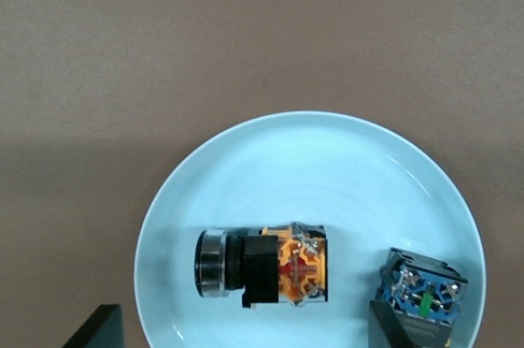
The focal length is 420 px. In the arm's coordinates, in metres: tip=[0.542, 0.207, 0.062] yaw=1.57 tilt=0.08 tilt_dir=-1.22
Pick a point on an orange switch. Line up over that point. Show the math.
Orange switch: pixel (262, 265)
Where the gripper would land: (259, 270)
Error right in the image ≈ 0.001 m
Error up in the image ≈ 0.002 m
Image right, in the arm's axes = (cos(yaw), sin(yaw)) = (cos(1.57), sin(1.57)) = (0.001, 1.000)
Image up, in the arm's axes = (-sin(yaw), cos(yaw)) = (-1.000, 0.001)
Move = error right * image right + error up * image up = 0.001 * (0.001, 1.000) + 0.002 * (-1.000, 0.001) = (-0.002, 0.001) m
New position = tip + move = (0.542, 0.207) + (-0.002, 0.001) = (0.540, 0.208) m
Distance to move = sqrt((-0.002)^2 + 0.001^2) = 0.002 m
Lined up already (within 0.02 m)? 0.002 < 0.02, so yes
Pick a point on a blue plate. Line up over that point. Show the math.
Blue plate: pixel (249, 160)
Where the gripper would land: (259, 270)
Error right in the image ≈ -0.008 m
Error up in the image ≈ 0.050 m
Image right, in the arm's axes = (cos(yaw), sin(yaw)) = (cos(1.57), sin(1.57)) = (0.001, 1.000)
Image up, in the arm's axes = (-sin(yaw), cos(yaw)) = (-1.000, 0.001)
Move = error right * image right + error up * image up = -0.008 * (0.001, 1.000) + 0.050 * (-1.000, 0.001) = (-0.050, -0.008) m
New position = tip + move = (0.542, 0.207) + (-0.050, -0.008) = (0.492, 0.199) m
Distance to move = sqrt((-0.050)^2 + (-0.008)^2) = 0.051 m
Lined up already (within 0.02 m)? 0.051 >= 0.02, so no
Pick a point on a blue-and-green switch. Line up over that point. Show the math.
Blue-and-green switch: pixel (421, 287)
Where the gripper would land: (259, 270)
Error right in the image ≈ 0.080 m
Error up in the image ≈ -0.011 m
Image right, in the arm's axes = (cos(yaw), sin(yaw)) = (cos(1.57), sin(1.57)) = (0.001, 1.000)
Image up, in the arm's axes = (-sin(yaw), cos(yaw)) = (-1.000, 0.001)
Move = error right * image right + error up * image up = 0.080 * (0.001, 1.000) + (-0.011) * (-1.000, 0.001) = (0.011, 0.080) m
New position = tip + move = (0.542, 0.207) + (0.011, 0.080) = (0.553, 0.287) m
Distance to move = sqrt(0.011^2 + 0.080^2) = 0.081 m
Lined up already (within 0.02 m)? 0.081 >= 0.02, so no
